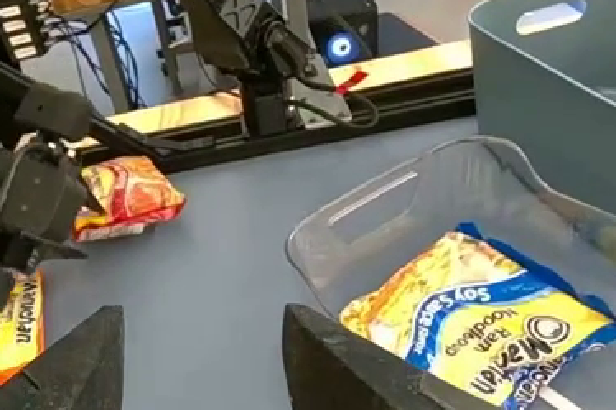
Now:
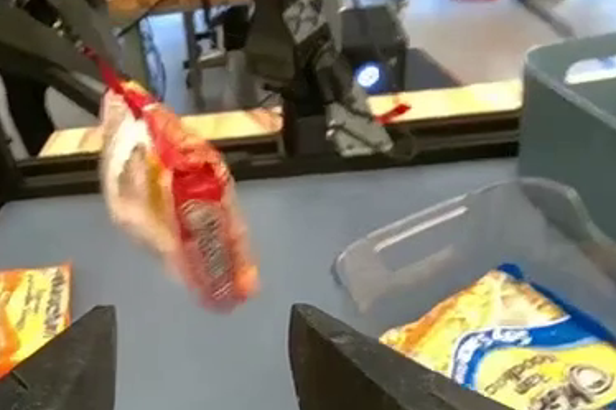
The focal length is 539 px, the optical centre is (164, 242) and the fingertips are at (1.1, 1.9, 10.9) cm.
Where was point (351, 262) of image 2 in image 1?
[303, 239]
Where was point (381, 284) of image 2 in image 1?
[338, 257]
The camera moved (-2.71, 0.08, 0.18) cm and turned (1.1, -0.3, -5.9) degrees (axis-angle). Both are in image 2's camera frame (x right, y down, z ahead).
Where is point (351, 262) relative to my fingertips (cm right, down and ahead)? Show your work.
Match in image 1: (303, 239)
Lens distortion: small
Corrected for the turn = (303, 239) rotated by (-1.1, 0.3, 5.9) degrees = (305, 264)
Disparity in x = 305 - 351 = -46 px
Pixels from centre = 305 - 164 = 141 px
Depth = (focal length * move right - pixels from centre * move ahead) / disparity = (539 * (-2.71) - 141 * 0.18) / (-46) = (-1460.69 - 25.38) / (-46) = -1486.07 / (-46) = 32.3 cm
Right of the camera = (x - centre x) * depth / focal length = (351 - 164) * 32.3 / 539 = 11.2 cm
Down from the camera = (y - centre y) * depth / focal length = (262 - 242) * 32.3 / 539 = 1.2 cm
Offset = (right, down, depth) - fingertips = (11.2, 1.2, 32.3) - (1.1, 1.9, 10.9) = (10.1, -0.7, 21.4) cm
Between the fingers? no
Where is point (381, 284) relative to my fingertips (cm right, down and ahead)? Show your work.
Match in image 1: (338, 257)
Lens distortion: small
Corrected for the turn = (338, 257) rotated by (-1.1, 0.3, 5.9) degrees = (338, 285)
Disparity in x = 338 - 381 = -43 px
Pixels from centre = 338 - 164 = 174 px
Depth = (focal length * move right - pixels from centre * move ahead) / disparity = (539 * (-2.71) - 174 * 0.18) / (-43) = (-1460.69 - 31.32) / (-43) = -1492.01 / (-43) = 34.7 cm
Right of the camera = (x - centre x) * depth / focal length = (381 - 164) * 34.7 / 539 = 14.0 cm
Down from the camera = (y - centre y) * depth / focal length = (284 - 242) * 34.7 / 539 = 2.7 cm
Offset = (right, down, depth) - fingertips = (14.0, 2.7, 34.7) - (1.1, 1.9, 10.9) = (12.9, 0.8, 23.8) cm
Between the fingers? no
